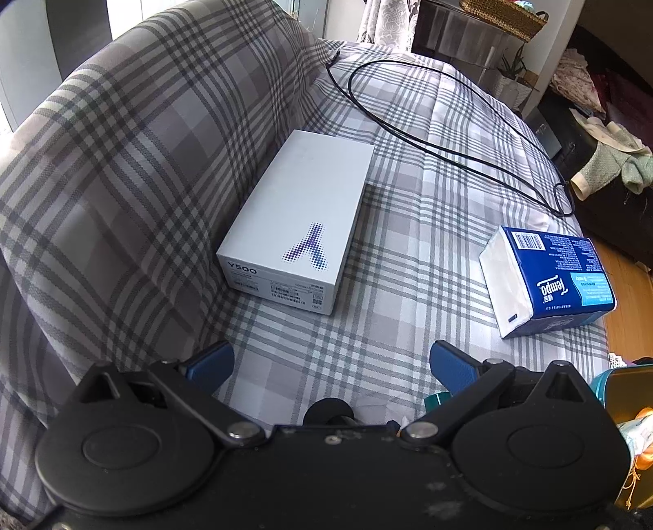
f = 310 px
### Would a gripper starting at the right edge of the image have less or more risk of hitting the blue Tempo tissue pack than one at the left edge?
More.

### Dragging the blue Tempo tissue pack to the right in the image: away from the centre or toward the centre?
Away from the centre.

